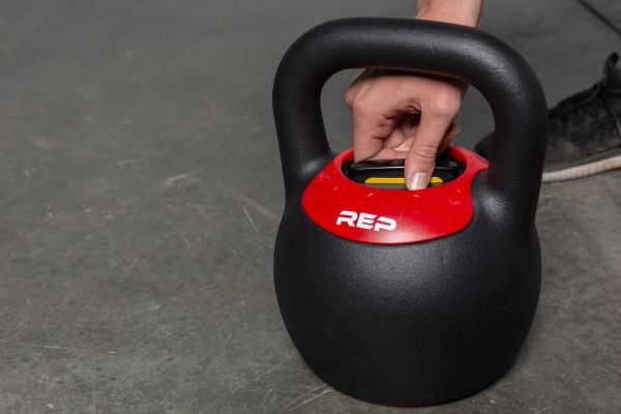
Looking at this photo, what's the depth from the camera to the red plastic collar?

0.951m

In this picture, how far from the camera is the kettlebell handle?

0.930m

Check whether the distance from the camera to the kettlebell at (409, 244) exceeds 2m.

no

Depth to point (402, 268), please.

0.943m

